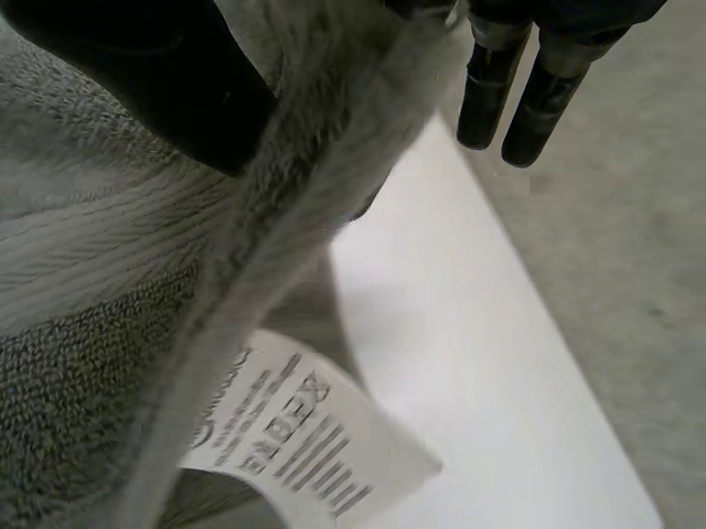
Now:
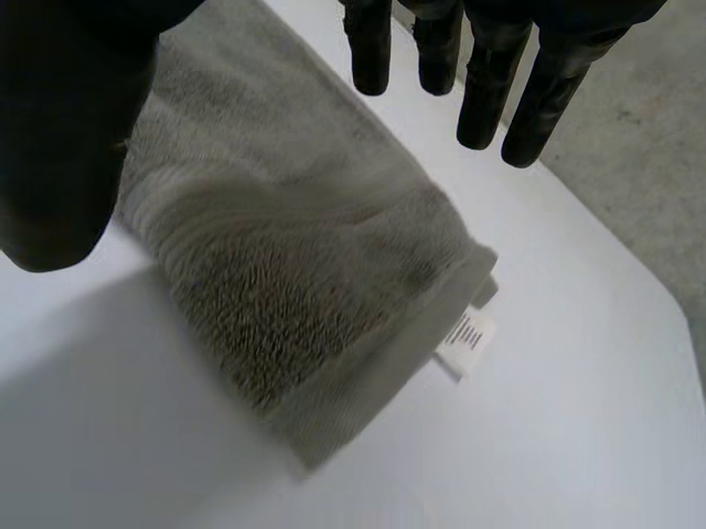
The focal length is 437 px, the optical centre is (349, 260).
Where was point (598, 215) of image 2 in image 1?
[603, 406]
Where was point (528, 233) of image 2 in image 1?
[502, 407]
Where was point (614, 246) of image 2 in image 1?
[610, 448]
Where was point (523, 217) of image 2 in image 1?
[503, 387]
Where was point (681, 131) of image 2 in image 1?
out of view
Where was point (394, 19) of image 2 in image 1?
[454, 144]
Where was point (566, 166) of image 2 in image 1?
[582, 343]
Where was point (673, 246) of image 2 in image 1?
[680, 475]
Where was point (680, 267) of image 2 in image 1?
[683, 503]
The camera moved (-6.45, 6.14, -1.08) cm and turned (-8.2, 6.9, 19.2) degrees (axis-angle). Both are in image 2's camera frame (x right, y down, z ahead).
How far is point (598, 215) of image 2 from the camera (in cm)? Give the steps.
Match in image 1: (603, 406)
Lens distortion: small
Without the rotation = (603, 406) rotated by (8.2, -6.9, -19.2) degrees = (553, 259)
Disparity in x = 553 - 598 = -45 px
Pixels from centre = 553 - 349 = 204 px
Depth = (focal length · move right - pixels from centre · move ahead) / disparity = (437 · (-6.45) - 204 · (-1.08)) / (-45) = (-2818.65 - (-220.32)) / (-45) = -2598.33 / (-45) = 57.7 cm
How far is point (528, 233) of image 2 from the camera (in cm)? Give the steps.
Match in image 1: (502, 407)
Lens distortion: small
Without the rotation = (502, 407) rotated by (8.2, -6.9, -19.2) degrees = (469, 292)
Disparity in x = 469 - 528 = -59 px
Pixels from centre = 469 - 349 = 120 px
Depth = (focal length · move right - pixels from centre · move ahead) / disparity = (437 · (-6.45) - 120 · (-1.08)) / (-59) = (-2818.65 - (-129.6)) / (-59) = -2689.05 / (-59) = 45.6 cm
